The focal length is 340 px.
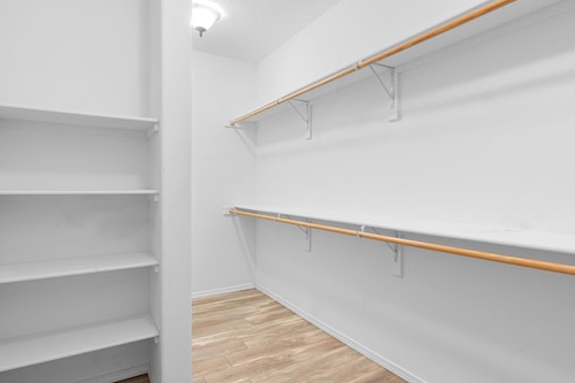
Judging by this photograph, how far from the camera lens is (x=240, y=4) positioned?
105 inches

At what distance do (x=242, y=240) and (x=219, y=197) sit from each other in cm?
54

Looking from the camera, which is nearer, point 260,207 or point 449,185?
point 449,185

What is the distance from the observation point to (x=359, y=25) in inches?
91.3

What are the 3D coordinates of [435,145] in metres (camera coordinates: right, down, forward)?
(0.79, -0.24, 1.74)

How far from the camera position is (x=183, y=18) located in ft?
5.94

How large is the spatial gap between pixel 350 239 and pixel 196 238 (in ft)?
5.91

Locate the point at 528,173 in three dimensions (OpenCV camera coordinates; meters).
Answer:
(1.01, -0.08, 1.33)

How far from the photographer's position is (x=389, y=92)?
1.98 m

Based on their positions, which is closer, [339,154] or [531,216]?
[531,216]

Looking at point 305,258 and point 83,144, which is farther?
point 305,258

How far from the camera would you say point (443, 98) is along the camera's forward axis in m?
1.70

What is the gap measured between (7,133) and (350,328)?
231 cm

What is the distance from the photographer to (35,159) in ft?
6.34

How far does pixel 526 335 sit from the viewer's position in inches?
53.1

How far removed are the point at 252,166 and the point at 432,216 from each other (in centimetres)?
239

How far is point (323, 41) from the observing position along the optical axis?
271 cm

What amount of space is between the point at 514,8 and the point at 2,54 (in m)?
2.43

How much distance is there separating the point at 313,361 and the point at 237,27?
2737 mm

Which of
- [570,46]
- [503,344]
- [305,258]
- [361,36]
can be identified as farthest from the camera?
[305,258]

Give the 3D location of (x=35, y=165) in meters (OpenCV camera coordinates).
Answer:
(-1.32, -0.14, 1.93)

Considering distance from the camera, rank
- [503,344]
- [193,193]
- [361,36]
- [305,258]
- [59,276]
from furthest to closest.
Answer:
[193,193], [305,258], [361,36], [59,276], [503,344]

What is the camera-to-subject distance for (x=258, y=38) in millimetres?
3237
